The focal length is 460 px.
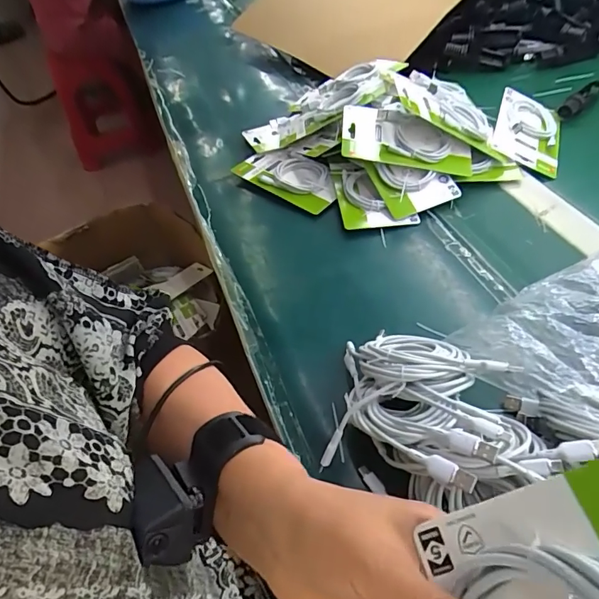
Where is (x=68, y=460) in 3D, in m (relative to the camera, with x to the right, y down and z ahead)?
(-0.106, 0.074, 0.209)

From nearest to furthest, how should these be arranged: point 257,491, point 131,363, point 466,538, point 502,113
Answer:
point 466,538 < point 257,491 < point 131,363 < point 502,113

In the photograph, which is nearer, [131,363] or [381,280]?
[131,363]

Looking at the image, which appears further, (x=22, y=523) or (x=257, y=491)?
(x=257, y=491)

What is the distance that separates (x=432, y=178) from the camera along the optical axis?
0.61 meters

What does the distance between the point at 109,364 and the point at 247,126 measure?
2.195 ft

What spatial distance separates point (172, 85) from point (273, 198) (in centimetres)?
61.0

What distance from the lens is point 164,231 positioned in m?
1.13

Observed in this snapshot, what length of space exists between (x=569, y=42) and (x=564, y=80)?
0.08 meters

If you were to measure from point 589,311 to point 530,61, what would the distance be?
704 millimetres

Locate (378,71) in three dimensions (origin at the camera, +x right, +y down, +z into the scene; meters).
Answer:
(0.127, -0.368, 0.745)

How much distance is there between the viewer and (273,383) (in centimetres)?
47.4

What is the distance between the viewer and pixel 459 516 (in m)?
0.20

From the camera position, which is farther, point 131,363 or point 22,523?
point 131,363

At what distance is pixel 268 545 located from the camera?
0.22 m

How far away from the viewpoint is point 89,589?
20.3 cm

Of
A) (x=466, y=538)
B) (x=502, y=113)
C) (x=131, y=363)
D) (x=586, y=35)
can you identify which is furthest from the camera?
(x=586, y=35)

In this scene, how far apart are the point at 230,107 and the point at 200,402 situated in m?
0.75

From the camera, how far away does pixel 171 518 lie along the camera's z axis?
23.0cm

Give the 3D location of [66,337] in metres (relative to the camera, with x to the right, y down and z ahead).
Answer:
(-0.141, 0.023, 0.275)

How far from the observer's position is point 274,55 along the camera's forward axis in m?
1.01

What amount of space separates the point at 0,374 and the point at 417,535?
0.646 ft

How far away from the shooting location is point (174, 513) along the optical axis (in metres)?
0.23
